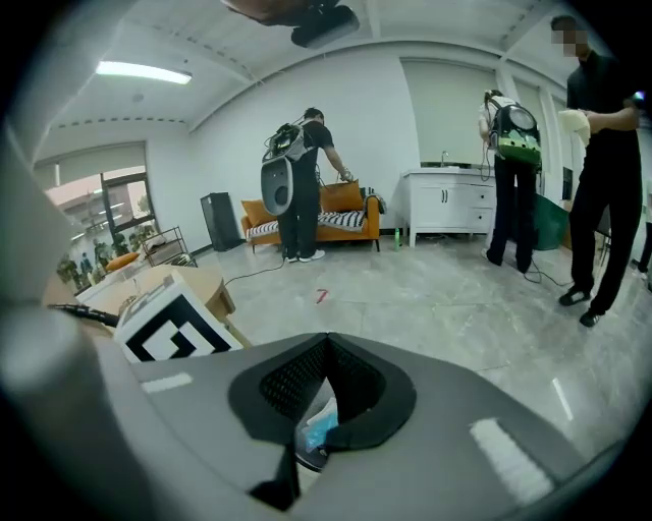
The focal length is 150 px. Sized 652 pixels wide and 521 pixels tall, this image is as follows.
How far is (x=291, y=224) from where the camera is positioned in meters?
1.44

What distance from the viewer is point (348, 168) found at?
1747 mm

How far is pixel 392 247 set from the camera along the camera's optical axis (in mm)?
1536

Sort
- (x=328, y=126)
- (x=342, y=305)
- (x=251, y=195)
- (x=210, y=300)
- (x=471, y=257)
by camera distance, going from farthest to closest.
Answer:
(x=251, y=195), (x=328, y=126), (x=471, y=257), (x=342, y=305), (x=210, y=300)

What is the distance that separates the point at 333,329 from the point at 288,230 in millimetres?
1054

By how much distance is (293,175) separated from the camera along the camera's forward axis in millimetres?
1180

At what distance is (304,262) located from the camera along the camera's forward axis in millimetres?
1513

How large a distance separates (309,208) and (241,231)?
2017 millimetres

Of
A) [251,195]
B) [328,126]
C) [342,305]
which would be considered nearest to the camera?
[342,305]

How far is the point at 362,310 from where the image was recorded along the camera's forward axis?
794 millimetres

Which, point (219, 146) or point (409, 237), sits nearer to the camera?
point (409, 237)

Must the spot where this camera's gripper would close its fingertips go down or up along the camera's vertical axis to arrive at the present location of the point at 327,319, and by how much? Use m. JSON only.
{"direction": "down", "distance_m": 0.259}

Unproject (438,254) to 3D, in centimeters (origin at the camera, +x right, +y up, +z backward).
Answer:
(99.5, 4.5, -123.2)

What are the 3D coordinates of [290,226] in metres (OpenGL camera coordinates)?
(-0.368, 0.322, -1.441)

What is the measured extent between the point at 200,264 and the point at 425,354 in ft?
9.52

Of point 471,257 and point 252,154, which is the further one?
point 252,154

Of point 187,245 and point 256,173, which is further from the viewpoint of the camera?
point 187,245

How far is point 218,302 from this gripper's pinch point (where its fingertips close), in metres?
0.41

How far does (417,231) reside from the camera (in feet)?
4.62

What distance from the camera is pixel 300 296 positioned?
3.268 ft

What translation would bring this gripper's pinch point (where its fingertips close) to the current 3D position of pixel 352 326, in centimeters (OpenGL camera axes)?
(12.3, -27.0, -60.4)

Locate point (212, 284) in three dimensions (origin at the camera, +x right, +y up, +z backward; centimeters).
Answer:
(-29.4, -6.2, -33.2)

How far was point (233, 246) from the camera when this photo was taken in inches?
102.53

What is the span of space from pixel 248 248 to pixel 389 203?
87.70 inches

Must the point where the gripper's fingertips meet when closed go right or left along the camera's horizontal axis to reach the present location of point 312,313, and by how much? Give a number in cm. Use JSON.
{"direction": "left", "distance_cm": 8.7}

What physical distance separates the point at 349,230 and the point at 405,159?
1152mm

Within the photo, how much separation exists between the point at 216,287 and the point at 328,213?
1539 mm
